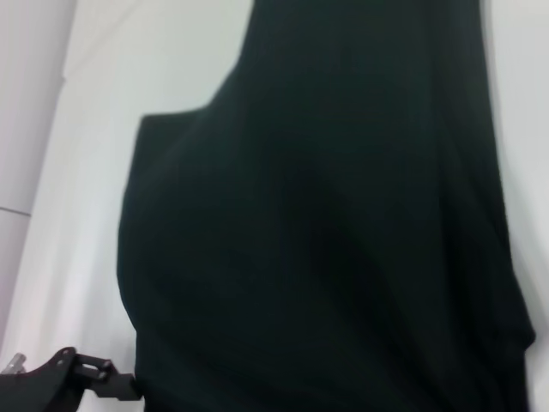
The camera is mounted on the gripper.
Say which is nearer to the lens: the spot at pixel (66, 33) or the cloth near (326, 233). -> cloth near (326, 233)
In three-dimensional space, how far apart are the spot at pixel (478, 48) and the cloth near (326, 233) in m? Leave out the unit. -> 0.106
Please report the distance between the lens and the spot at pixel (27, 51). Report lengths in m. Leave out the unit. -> 0.853
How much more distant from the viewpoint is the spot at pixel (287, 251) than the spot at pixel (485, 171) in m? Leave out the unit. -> 0.065
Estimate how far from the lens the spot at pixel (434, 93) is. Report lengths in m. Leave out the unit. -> 0.230
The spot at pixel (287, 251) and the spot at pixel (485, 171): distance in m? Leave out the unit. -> 0.106
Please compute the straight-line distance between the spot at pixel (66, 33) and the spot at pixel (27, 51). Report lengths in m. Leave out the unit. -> 0.074
